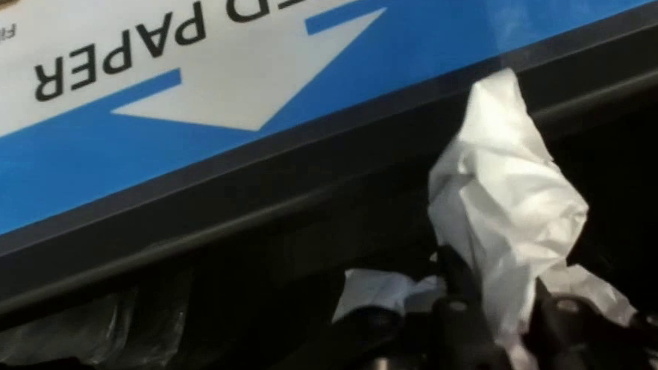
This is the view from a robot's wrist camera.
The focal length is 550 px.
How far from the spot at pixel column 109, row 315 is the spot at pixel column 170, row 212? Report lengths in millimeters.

Around 170mm.

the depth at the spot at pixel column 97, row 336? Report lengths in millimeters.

Around 308mm.

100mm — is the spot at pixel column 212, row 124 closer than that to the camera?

Nope.

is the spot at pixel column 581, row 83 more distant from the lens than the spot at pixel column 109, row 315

Nope.

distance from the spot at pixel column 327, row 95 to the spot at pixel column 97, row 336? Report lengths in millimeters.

Around 216mm.

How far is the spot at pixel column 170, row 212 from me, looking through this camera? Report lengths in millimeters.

Around 172mm.

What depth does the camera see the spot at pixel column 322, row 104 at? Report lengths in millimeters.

Around 169mm.

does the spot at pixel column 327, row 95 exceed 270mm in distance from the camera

Nope.

